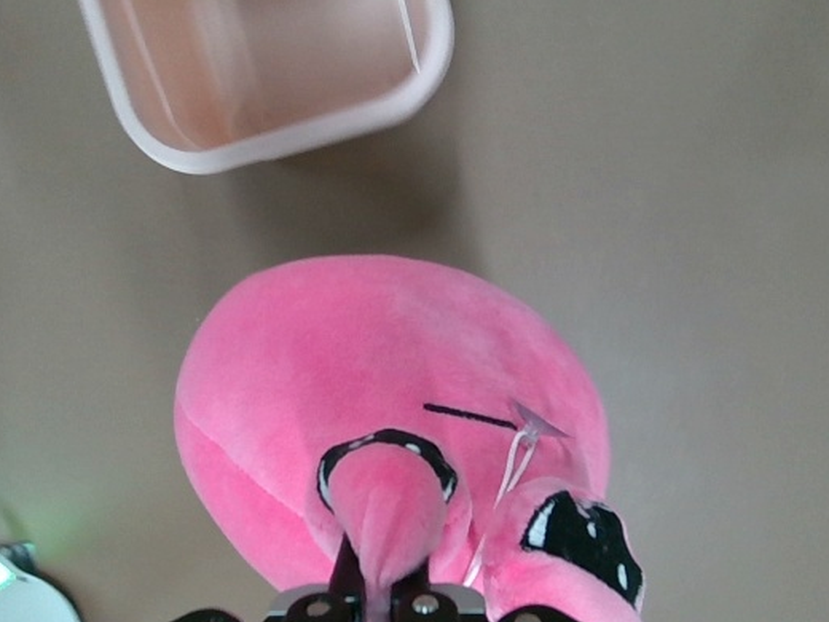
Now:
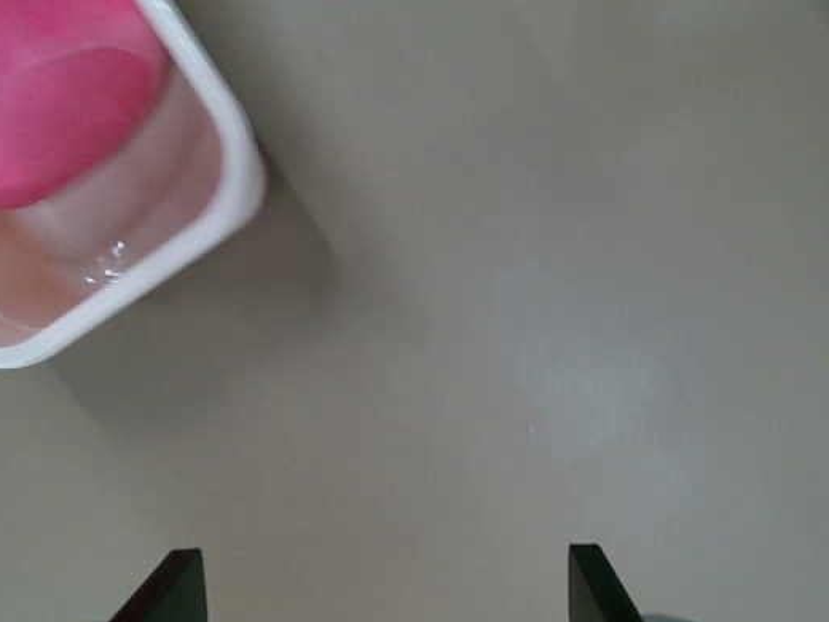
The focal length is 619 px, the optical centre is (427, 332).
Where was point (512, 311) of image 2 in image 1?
[602, 288]
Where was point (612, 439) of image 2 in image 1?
[647, 432]
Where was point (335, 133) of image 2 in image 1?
[507, 76]
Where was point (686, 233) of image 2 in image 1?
[782, 274]
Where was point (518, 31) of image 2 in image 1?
[703, 42]
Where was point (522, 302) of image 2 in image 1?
[614, 283]
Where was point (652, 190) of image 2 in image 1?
[767, 225]
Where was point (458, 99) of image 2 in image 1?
[626, 84]
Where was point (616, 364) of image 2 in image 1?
[676, 367]
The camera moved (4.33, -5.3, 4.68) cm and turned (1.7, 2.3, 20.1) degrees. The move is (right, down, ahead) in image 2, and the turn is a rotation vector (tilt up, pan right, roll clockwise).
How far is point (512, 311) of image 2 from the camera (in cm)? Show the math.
Match in image 1: (602, 288)
Lens distortion: small
Corrected for the turn = (602, 288) rotated by (-1.7, -2.3, -20.1) degrees = (553, 254)
Disparity in y = 254 − 311 = -57 px
Pixels from centre = 254 − 332 = -78 px
Depth = (focal length × move down − pixels from centre × move ahead) / disparity = (619 × (-5.3) − (-78) × 4.68) / (-57) = (-3280.7 − (-365.04)) / (-57) = -2915.66 / (-57) = 51.2 cm
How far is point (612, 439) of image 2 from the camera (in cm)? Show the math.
Match in image 1: (647, 432)
Lens distortion: small
Corrected for the turn = (647, 432) rotated by (-1.7, -2.3, -20.1) degrees = (644, 372)
Disparity in y = 372 − 439 = -67 px
Pixels from centre = 372 − 332 = 40 px
Depth = (focal length × move down − pixels from centre × move ahead) / disparity = (619 × (-5.3) − 40 × 4.68) / (-67) = (-3280.7 − 187.2) / (-67) = -3467.9 / (-67) = 51.8 cm
